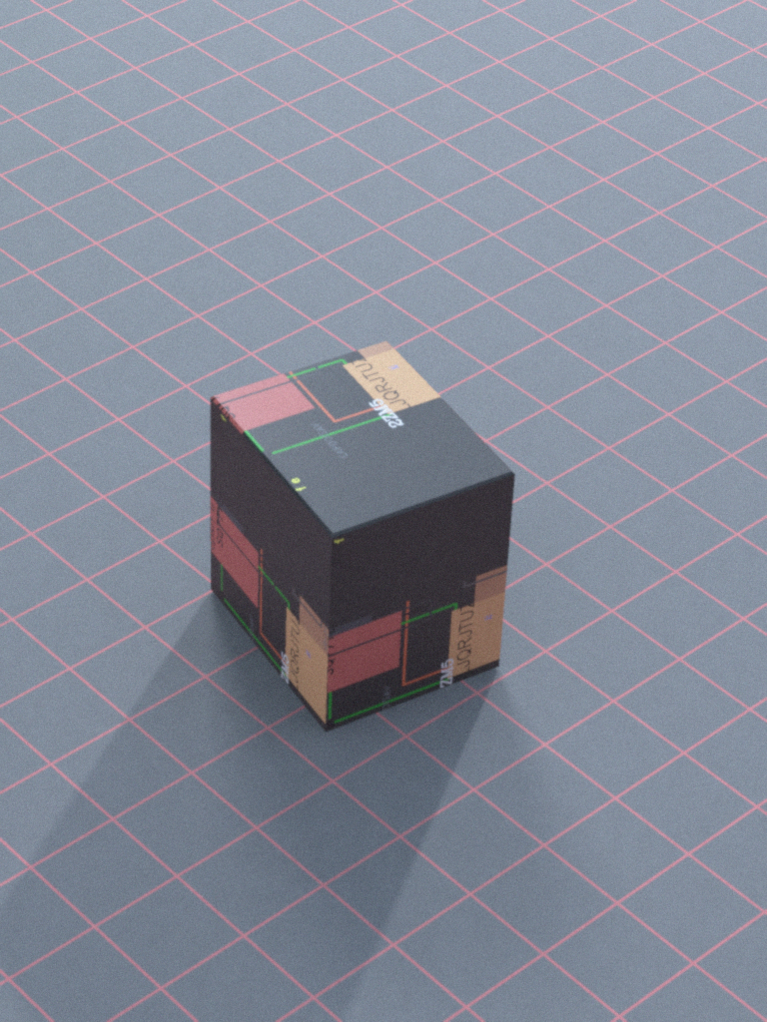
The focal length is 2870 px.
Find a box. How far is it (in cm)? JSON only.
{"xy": [359, 533], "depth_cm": 77.6}
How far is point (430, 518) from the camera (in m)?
0.79
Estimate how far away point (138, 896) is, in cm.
76.8
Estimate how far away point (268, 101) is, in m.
1.08
